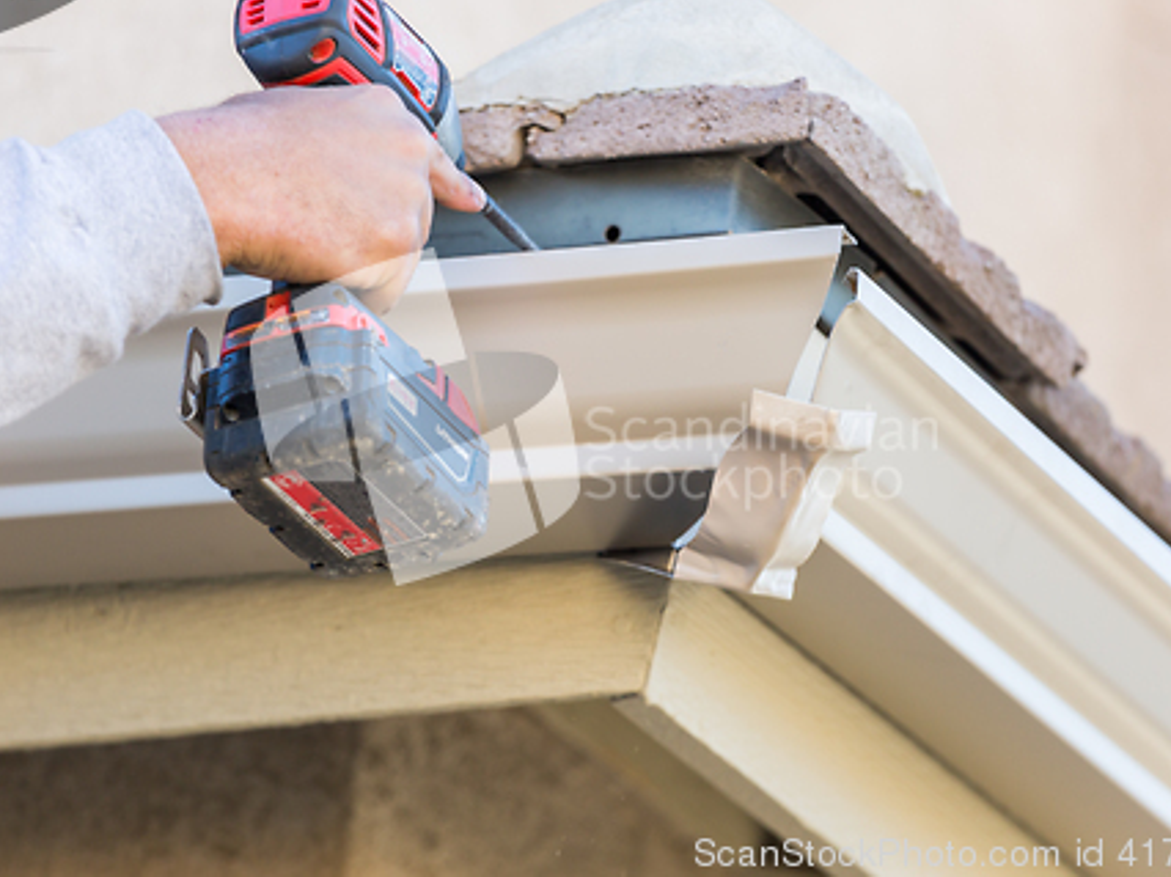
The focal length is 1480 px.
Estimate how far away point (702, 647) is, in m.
0.70
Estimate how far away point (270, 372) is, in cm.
53.0
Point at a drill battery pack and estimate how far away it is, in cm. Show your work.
Location: (342, 435)
Opposite edges: (226, 328), (460, 545)
Size in the image = √((460 − 226)² + (545 − 328)²) = 319 px
Physical size ≈ 11.5 cm
Distance = focal length × physical size ÷ size in the image = 1480 × 11.5 ÷ 319 = 53.4 cm
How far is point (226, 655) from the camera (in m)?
0.71
